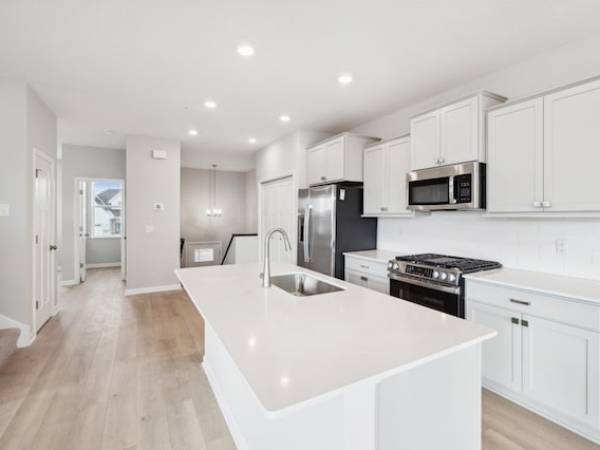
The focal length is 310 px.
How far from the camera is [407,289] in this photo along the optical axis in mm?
2883

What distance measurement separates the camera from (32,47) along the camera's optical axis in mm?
2557

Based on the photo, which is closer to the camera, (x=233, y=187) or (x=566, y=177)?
(x=566, y=177)

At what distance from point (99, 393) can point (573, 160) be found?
3.79m

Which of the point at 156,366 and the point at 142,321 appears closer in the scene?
the point at 156,366

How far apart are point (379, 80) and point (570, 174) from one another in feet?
5.88

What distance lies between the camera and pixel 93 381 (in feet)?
8.53

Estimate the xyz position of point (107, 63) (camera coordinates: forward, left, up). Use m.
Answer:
(2.80, 1.69, 1.41)

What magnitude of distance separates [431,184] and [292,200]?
2416mm

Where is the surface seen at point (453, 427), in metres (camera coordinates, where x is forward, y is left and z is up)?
(1.35, -0.67, -0.88)

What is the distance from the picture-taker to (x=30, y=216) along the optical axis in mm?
3349

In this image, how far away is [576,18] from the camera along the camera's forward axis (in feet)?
6.77

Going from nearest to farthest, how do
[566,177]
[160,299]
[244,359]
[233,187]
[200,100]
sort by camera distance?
[244,359], [566,177], [200,100], [160,299], [233,187]

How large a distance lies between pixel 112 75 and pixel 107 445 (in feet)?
9.88

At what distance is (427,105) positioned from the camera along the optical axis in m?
3.50

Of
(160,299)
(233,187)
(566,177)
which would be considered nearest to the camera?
(566,177)

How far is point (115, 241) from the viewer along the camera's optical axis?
8.47m

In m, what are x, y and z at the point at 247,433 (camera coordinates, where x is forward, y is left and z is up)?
(1.74, 0.28, -1.15)

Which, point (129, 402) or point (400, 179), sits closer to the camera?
point (129, 402)

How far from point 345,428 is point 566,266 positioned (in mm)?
2328

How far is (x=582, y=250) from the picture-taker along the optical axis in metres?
2.26

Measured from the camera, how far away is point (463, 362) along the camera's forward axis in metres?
1.38

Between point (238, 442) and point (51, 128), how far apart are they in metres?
4.40
